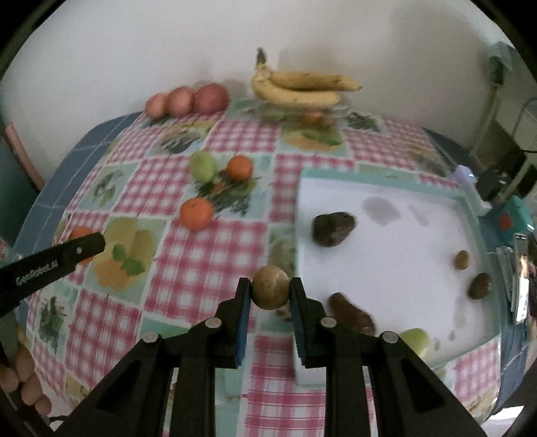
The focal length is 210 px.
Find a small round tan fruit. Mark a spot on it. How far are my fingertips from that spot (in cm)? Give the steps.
Where the fingertips would meet: pixel (269, 287), depth ≈ 12.9 cm
Small round tan fruit: pixel (271, 281), depth ≈ 10.6 cm
Ahead = object depth - fingertip depth = 10.6 - 12.9 = -2.3 cm
Right of the fingertips ≈ 0.1 cm
Down from the fingertips ≈ -1.0 cm
Distance = sqrt(ahead^2 + right^2 + down^2) = sqrt((-2.3)^2 + 0.1^2 + (-1.0)^2) = 2.5 cm
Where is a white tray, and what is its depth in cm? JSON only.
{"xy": [394, 269], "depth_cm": 20.1}
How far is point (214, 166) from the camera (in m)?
0.266
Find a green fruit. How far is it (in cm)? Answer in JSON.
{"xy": [204, 166], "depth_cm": 25.7}
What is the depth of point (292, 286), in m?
0.105
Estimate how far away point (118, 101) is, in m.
0.441
